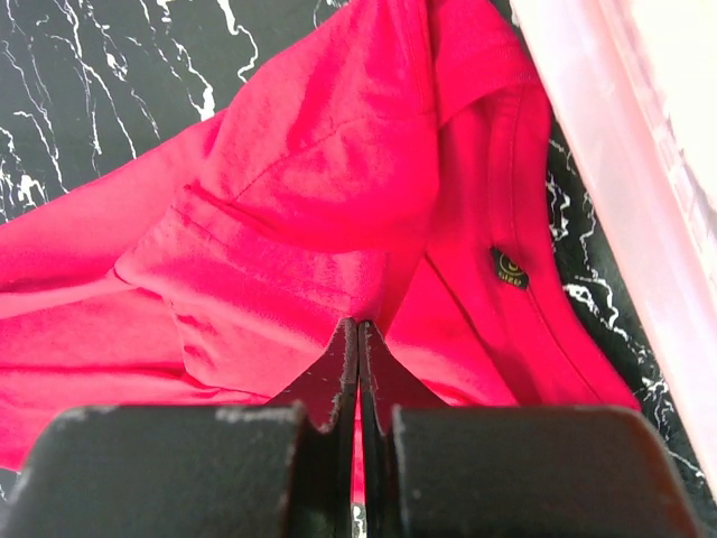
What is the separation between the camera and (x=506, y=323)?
20.4 cm

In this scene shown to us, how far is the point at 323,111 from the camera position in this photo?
0.209 meters

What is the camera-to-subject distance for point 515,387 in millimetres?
206

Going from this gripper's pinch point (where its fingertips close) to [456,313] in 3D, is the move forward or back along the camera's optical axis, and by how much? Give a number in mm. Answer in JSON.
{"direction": "forward", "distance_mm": 62}

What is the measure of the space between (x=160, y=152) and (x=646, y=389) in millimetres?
287

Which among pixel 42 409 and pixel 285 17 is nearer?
pixel 285 17

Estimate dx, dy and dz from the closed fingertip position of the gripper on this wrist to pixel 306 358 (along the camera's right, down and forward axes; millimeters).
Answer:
(-31, 30, 106)

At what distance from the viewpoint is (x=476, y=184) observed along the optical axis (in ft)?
0.635

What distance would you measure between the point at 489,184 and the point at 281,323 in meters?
0.117

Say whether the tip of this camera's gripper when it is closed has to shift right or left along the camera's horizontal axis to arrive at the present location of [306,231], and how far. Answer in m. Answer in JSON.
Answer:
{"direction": "left", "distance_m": 0.026}

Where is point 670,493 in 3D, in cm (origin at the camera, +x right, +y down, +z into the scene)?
(2.2, 1.5, 3.1)

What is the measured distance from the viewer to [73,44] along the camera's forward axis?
0.284 meters

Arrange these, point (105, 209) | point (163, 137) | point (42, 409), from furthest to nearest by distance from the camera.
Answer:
point (42, 409), point (105, 209), point (163, 137)

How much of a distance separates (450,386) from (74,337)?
303 mm

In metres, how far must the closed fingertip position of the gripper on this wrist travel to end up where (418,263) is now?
0.075

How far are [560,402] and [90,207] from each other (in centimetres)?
31.2

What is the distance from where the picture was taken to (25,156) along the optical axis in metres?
0.328

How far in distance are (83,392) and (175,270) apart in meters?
0.185

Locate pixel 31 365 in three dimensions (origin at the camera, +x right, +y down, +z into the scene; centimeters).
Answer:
(-28.9, 8.0, 37.9)

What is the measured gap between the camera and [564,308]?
19.3 cm

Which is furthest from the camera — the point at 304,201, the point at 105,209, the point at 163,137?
the point at 105,209

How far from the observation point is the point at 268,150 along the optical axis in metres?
0.221

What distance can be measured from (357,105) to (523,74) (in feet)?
0.230

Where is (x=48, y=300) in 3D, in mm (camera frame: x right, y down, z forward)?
(-237, 20, 328)

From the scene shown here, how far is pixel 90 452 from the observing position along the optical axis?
3.2cm

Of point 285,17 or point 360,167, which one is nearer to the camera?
point 360,167

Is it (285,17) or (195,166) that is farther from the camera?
(195,166)
